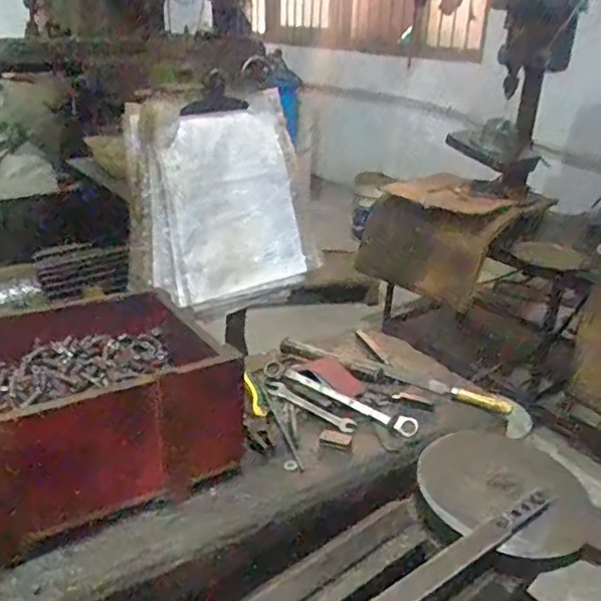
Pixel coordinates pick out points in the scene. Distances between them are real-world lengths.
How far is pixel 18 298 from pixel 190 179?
0.311 metres

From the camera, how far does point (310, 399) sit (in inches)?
34.23

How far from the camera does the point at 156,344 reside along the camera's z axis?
32.30 inches

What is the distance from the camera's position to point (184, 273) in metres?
0.917

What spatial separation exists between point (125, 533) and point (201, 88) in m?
0.642

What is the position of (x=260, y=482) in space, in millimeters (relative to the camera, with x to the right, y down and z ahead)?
(-48, 222, 734)

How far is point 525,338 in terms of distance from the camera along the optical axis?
1.021m

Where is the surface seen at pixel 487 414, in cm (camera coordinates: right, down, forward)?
(27.3, 16.6, 87.6)

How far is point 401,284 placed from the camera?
43.45 inches

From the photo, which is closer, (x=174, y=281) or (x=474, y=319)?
(x=174, y=281)

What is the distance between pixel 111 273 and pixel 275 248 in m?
0.266

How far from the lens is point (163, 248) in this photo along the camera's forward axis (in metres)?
0.902

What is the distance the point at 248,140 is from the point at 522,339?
0.569 metres

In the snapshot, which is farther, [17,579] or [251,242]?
[251,242]

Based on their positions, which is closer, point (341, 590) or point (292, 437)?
point (341, 590)

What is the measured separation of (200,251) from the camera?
93.3 cm

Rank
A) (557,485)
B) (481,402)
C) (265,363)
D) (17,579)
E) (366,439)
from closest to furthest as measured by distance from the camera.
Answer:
(17,579)
(557,485)
(366,439)
(481,402)
(265,363)

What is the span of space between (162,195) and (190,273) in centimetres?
12.5

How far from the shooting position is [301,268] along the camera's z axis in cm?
100.2

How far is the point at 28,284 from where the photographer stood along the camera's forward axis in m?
0.905

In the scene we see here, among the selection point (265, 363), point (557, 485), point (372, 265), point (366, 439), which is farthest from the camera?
point (372, 265)

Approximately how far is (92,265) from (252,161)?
309 millimetres

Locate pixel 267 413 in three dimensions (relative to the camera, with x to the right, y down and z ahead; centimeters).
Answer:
(-4.5, 15.7, 83.7)
